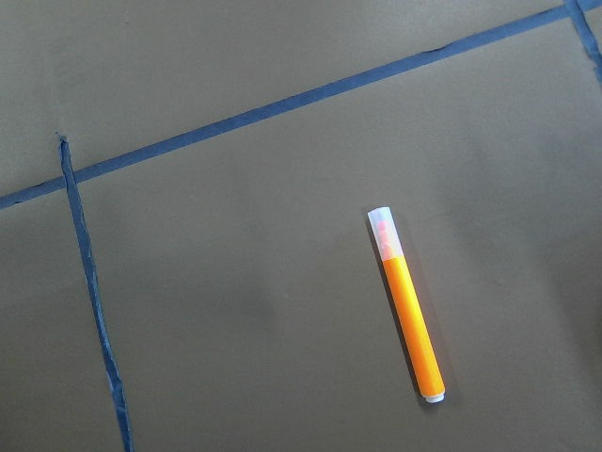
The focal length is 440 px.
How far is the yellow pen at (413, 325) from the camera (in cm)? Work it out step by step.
Physical size ~ 13.4 cm
Edge pixels: (379, 208), (435, 401)
Size in the image = sqrt((435 - 379)**2 + (401 - 208)**2) = 201 px
Depth = focal length * physical size / size in the image = 440 * 13.4 / 201 = 29.3 cm
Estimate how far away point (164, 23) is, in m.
0.354
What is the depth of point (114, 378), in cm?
32.6
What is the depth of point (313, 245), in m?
0.319
